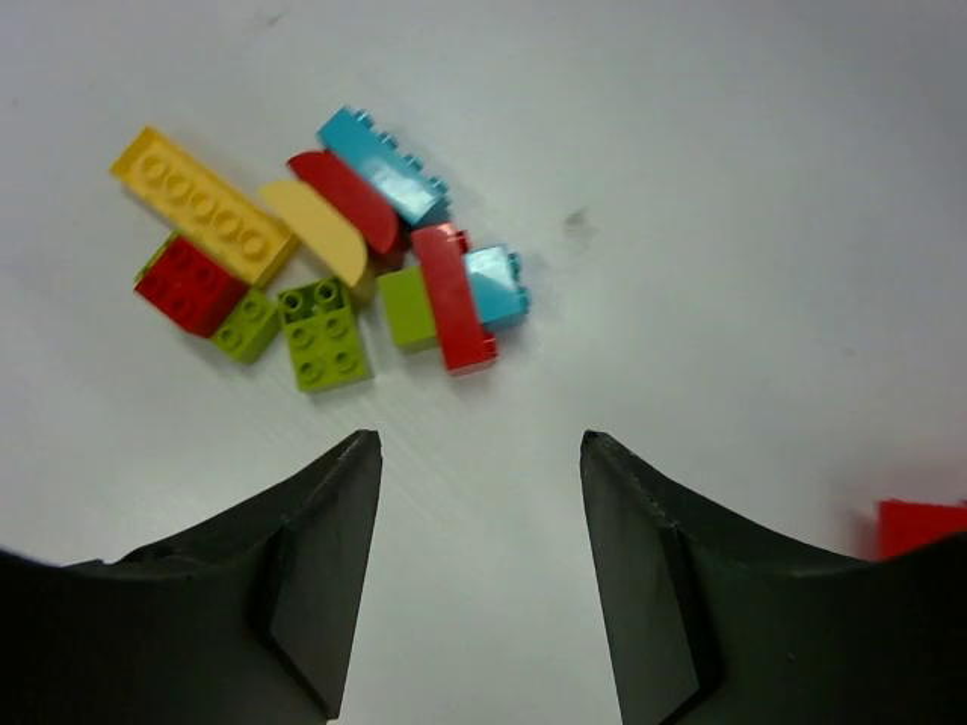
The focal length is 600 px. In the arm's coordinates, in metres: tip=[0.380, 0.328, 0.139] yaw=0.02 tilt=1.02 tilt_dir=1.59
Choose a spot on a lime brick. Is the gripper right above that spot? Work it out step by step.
Lime brick: at (408, 308)
Going straight down, the gripper lands at: (484, 450)
Gap right in the image ≈ -0.031 m
Gap up in the image ≈ 0.060 m
Image right, in the arm's axes = (cos(yaw), sin(yaw)) = (cos(0.02), sin(0.02)) = (1.000, 0.020)
Image up, in the arm's axes = (-sin(yaw), cos(yaw)) = (-0.020, 1.000)
Move = gap right × image right + gap up × image up = -0.031 × (1.000, 0.020) + 0.060 × (-0.020, 1.000) = (-0.032, 0.059) m
New position = tip + move = (0.380, 0.328) + (-0.032, 0.059) = (0.348, 0.387) m
Distance to move = √((-0.032)² + 0.059²) = 0.067 m
Lined up (within 0.02 m)? 0.067 ≥ 0.02, so no
